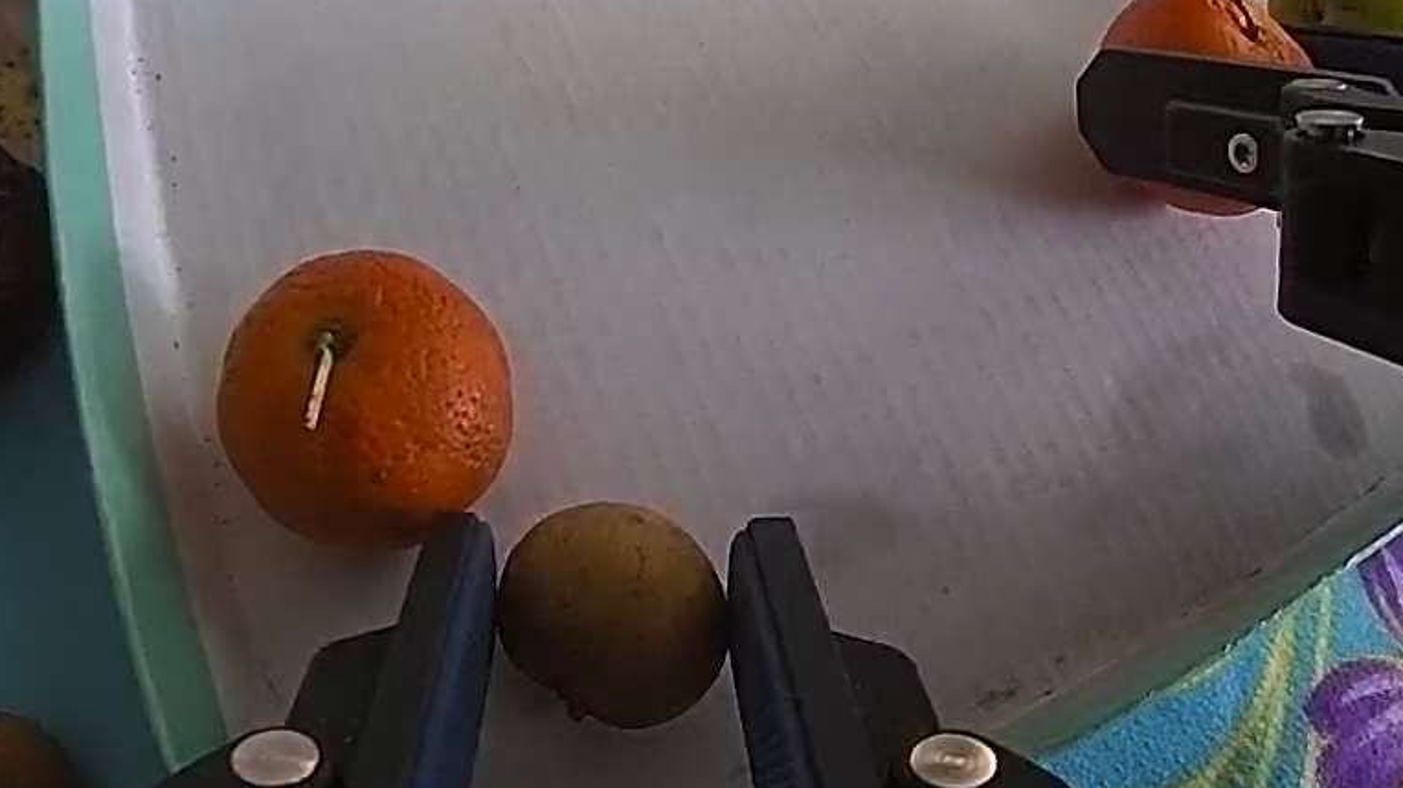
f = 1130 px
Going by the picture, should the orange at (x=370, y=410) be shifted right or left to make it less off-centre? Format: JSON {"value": "right"}
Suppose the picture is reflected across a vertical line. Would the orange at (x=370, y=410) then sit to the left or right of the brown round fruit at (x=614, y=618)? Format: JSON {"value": "right"}
